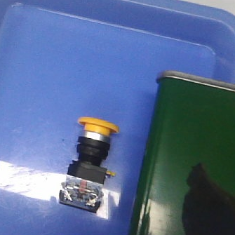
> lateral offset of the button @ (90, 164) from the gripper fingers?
right by 0.6 inches
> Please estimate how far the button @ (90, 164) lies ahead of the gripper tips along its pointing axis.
approximately 6.5 inches
